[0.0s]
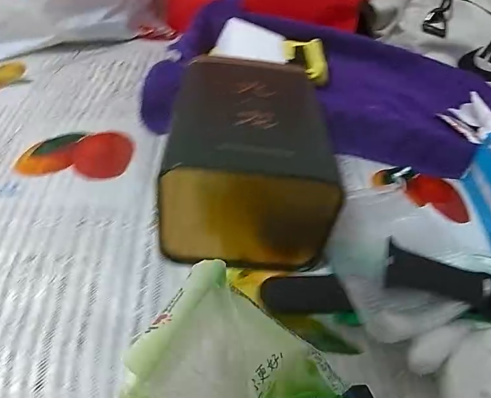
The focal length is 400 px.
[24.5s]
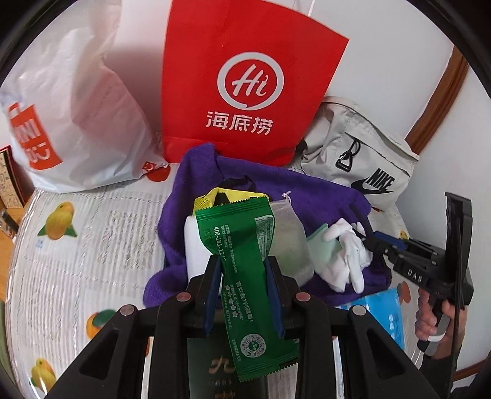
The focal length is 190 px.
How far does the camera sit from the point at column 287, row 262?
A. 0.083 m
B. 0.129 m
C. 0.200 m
C
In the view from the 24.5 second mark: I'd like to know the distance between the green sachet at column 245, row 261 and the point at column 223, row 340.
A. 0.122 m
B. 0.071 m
B
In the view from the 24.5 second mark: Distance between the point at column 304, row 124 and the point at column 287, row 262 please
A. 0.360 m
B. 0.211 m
B
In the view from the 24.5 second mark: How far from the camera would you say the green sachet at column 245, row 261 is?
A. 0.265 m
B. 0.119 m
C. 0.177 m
B
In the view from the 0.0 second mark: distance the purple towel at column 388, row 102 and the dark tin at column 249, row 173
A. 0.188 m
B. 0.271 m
B
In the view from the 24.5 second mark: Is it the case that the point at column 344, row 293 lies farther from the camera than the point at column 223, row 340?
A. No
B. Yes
B
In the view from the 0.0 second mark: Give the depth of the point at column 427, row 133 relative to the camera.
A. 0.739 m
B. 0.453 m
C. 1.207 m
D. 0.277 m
D
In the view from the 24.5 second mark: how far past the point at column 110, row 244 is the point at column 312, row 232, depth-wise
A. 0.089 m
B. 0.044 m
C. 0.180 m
A
